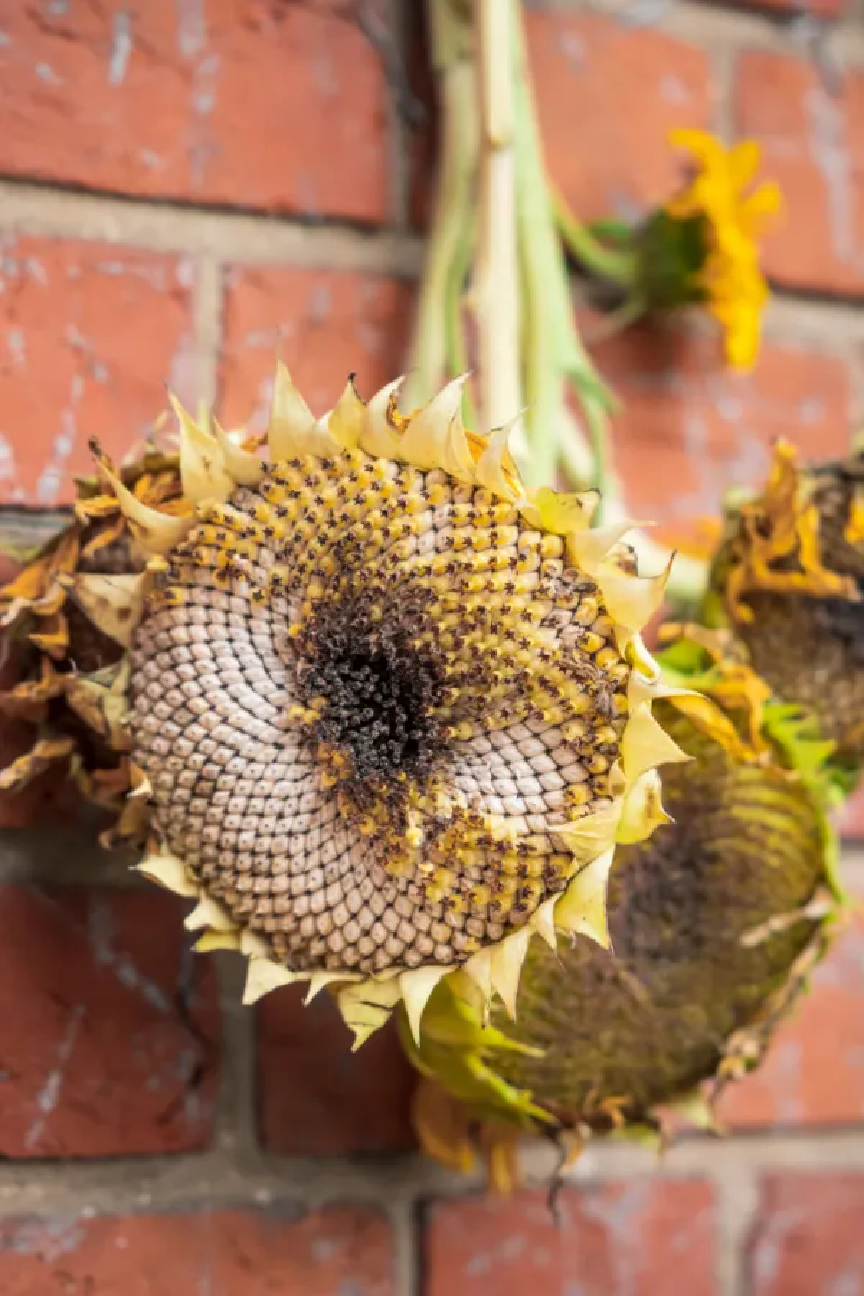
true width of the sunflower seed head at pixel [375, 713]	11.5 centimeters
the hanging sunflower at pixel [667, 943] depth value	56.6 centimeters
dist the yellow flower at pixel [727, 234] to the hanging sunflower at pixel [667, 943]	23.5 centimeters
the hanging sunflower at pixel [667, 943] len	13.8 centimeters
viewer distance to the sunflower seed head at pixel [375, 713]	51.3 centimeters
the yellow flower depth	68.8 centimeters
